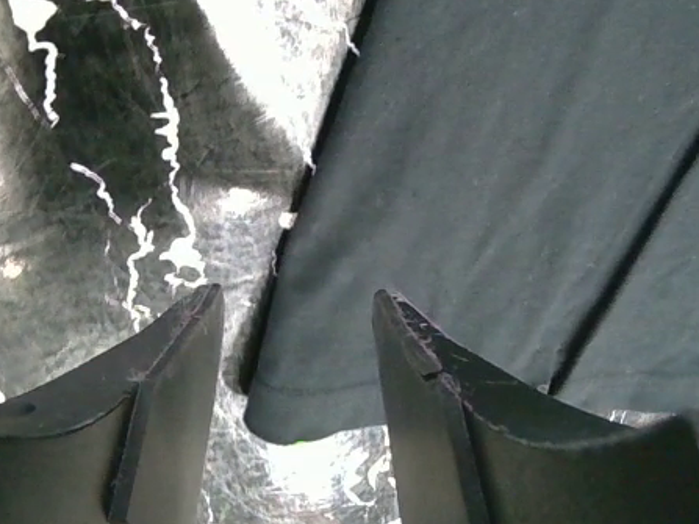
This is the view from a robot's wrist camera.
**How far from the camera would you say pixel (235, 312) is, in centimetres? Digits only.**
18.3

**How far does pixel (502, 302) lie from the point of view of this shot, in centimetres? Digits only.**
22.8

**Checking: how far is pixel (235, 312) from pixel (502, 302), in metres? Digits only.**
0.101

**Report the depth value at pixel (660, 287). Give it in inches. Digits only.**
10.5

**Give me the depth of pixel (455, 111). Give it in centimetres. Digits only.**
17.6

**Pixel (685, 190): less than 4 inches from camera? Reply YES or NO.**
NO.

